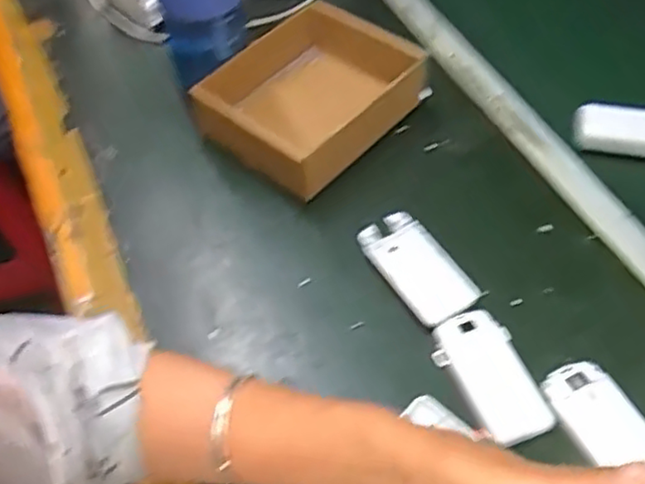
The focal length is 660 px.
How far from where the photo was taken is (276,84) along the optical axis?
632mm

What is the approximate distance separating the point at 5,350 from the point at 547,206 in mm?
415

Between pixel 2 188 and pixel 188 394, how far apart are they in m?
0.815

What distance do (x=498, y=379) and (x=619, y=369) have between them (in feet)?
0.273

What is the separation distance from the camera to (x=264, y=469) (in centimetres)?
33.7

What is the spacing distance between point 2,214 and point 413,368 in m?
0.867

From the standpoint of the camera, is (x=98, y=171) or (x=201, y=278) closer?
(x=201, y=278)

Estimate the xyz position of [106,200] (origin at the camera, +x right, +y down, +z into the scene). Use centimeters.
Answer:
(-18.0, -3.4, 54.8)

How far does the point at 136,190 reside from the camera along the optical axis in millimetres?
558

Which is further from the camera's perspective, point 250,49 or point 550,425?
point 250,49

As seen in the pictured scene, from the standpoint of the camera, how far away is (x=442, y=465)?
11.76 inches

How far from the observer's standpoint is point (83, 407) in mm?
325

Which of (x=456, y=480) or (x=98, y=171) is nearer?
(x=456, y=480)

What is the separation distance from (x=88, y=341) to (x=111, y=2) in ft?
1.559

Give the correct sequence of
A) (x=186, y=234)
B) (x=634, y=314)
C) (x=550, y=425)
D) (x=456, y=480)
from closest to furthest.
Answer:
1. (x=456, y=480)
2. (x=550, y=425)
3. (x=634, y=314)
4. (x=186, y=234)

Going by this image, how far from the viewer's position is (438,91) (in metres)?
0.620

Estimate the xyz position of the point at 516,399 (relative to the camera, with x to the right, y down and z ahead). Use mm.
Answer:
(130, 105, 444)

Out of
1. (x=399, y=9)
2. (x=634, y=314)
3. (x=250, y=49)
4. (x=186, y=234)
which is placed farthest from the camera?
(x=399, y=9)

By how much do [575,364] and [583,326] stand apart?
0.033 metres

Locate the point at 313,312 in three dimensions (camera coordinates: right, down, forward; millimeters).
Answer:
(-7, 52, 491)

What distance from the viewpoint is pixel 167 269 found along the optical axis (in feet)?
1.692

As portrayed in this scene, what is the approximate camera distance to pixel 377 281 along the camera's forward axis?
0.500m

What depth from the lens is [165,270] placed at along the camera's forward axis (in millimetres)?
515
